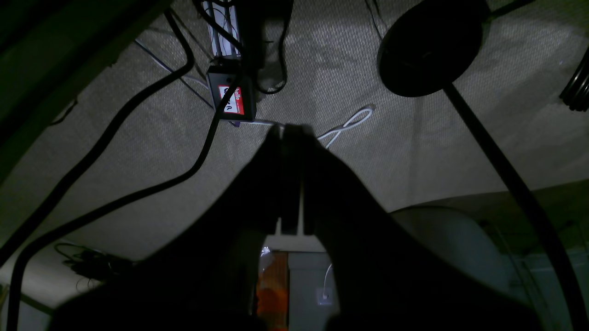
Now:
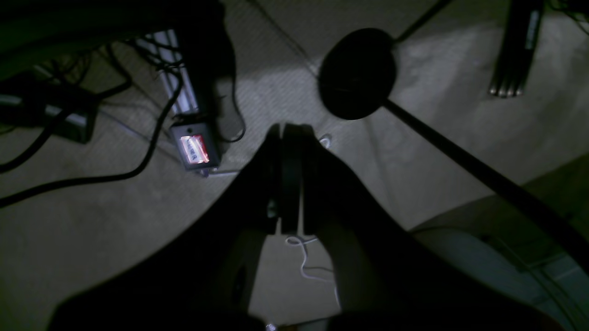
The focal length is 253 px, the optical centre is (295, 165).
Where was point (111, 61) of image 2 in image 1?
out of view
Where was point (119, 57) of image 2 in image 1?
out of view
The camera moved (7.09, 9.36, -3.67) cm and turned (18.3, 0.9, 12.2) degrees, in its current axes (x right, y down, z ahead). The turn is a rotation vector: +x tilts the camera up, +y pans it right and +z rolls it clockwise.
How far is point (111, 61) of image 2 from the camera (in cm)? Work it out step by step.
Match in image 1: out of view, so can't triangulate
Estimated depth ~ 46.4 cm
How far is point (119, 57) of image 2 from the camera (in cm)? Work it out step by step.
Match in image 1: out of view, so can't triangulate
Estimated depth ~ 46.2 cm
